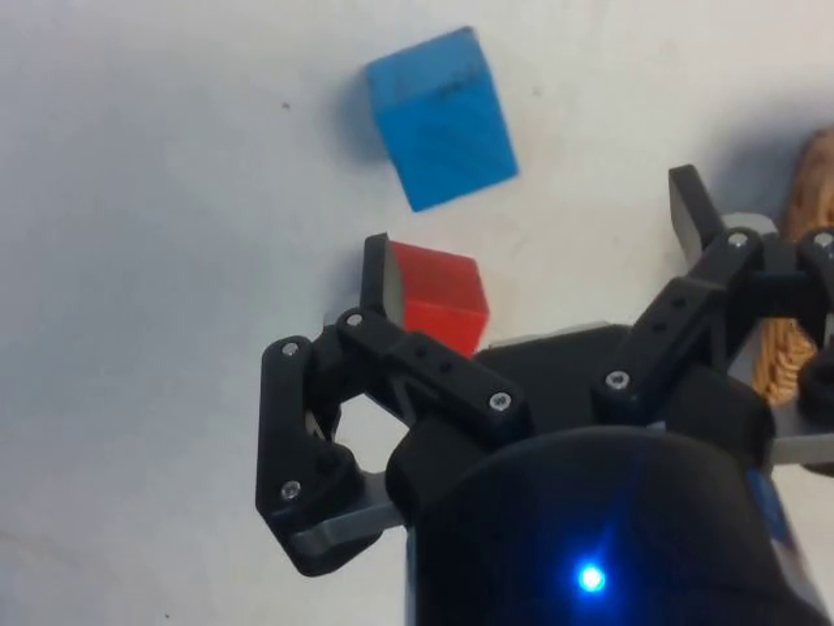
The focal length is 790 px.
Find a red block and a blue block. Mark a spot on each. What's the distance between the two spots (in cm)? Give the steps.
Red block: pixel (447, 307), depth: about 37.5 cm
Blue block: pixel (438, 118), depth: about 31.6 cm
Offset in the image plane: about 7.4 cm
Depth offset = 37.5 - 31.6 = 5.9 cm
Distance = sqrt(offset in the image plane^2 + depth offset^2) = sqrt(7.4^2 + 5.9^2) = 9.5 cm
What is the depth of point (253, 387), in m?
0.460
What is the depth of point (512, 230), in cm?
40.9
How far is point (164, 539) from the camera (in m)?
0.534
